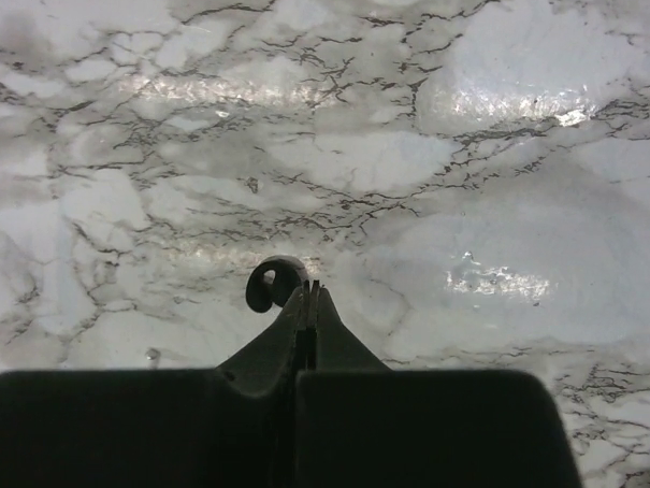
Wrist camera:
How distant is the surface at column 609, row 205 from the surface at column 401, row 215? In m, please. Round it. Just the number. 0.08
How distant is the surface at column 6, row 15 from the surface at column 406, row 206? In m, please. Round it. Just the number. 0.19
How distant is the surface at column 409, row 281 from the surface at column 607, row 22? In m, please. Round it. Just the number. 0.12
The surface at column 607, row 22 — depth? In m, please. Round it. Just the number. 0.15
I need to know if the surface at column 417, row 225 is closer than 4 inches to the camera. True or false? false
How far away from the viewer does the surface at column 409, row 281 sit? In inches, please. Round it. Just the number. 7
